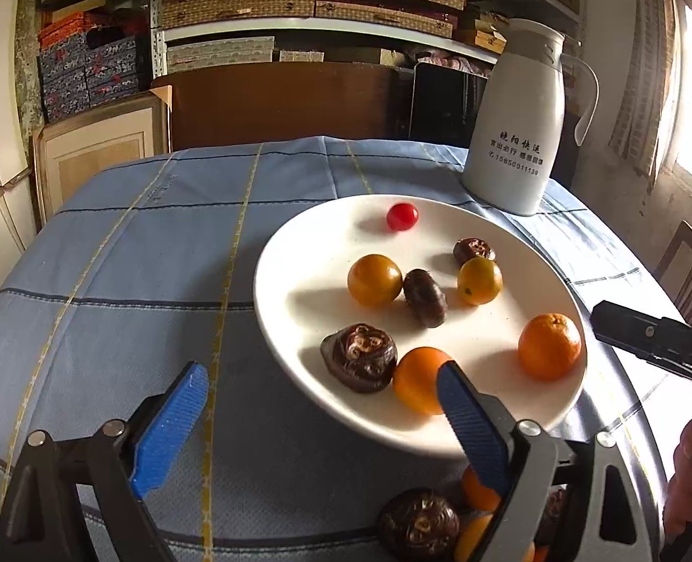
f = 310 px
What's the depth of the small red fruit @ (401, 215) in this frame?
(1) 283 millimeters
(2) 410 millimeters

1

I want to know how far the orange @ (418, 387) is from the camera.
(1) 144 millimeters
(2) 211 millimeters

1

In this picture, how far from the camera is the spot at (519, 369)?
(1) 105 millimeters
(2) 189 millimeters

2

Between the white plate @ (305, 233) and the framed panel @ (96, 164), which is nearer the lens?
(1) the white plate
(2) the framed panel

1

Is the white thermos jug @ (518, 118) nearer to the point the photo was taken from than the spot at (470, 398)?
(1) Yes
(2) No

2

Does the spot at (246, 324) lie farther from the camera than the dark fruit @ (359, 358)?
(1) Yes
(2) No

1

